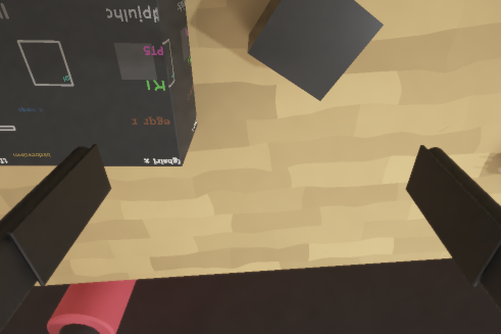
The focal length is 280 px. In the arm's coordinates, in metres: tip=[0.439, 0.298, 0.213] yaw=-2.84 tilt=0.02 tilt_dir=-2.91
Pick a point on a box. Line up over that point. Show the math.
Box: pixel (59, 27)
Where the gripper would land: (255, 52)
Gap right in the picture ≈ -0.105 m
Gap up in the picture ≈ 0.029 m
Picture right, in the arm's axes = (cos(yaw), sin(yaw)) = (cos(-2.84), sin(-2.84)) = (-0.955, -0.297)
Picture up, in the arm's axes = (-sin(yaw), cos(yaw)) = (0.297, -0.955)
Move = gap right × picture right + gap up × picture up = -0.105 × (-0.955, -0.297) + 0.029 × (0.297, -0.955) = (0.109, 0.003) m
New position = tip + move = (0.439, 0.298) + (0.109, 0.003) = (0.548, 0.301) m
Distance to move = √(0.109² + 0.003²) = 0.109 m
Lined up already (within 0.02 m)? 0.109 ≥ 0.02, so no
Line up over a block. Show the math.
Block: pixel (311, 31)
Where the gripper would land: (255, 52)
Gap right in the picture ≈ 0.032 m
Gap up in the picture ≈ 0.026 m
Picture right, in the arm's axes = (cos(yaw), sin(yaw)) = (cos(-2.84), sin(-2.84)) = (-0.955, -0.297)
Picture up, in the arm's axes = (-sin(yaw), cos(yaw)) = (0.297, -0.955)
Move = gap right × picture right + gap up × picture up = 0.032 × (-0.955, -0.297) + 0.026 × (0.297, -0.955) = (-0.023, -0.034) m
New position = tip + move = (0.439, 0.298) + (-0.023, -0.034) = (0.416, 0.264) m
Distance to move = √((-0.023)² + (-0.034)²) = 0.041 m
Lined up already (within 0.02 m)? 0.041 ≥ 0.02, so no
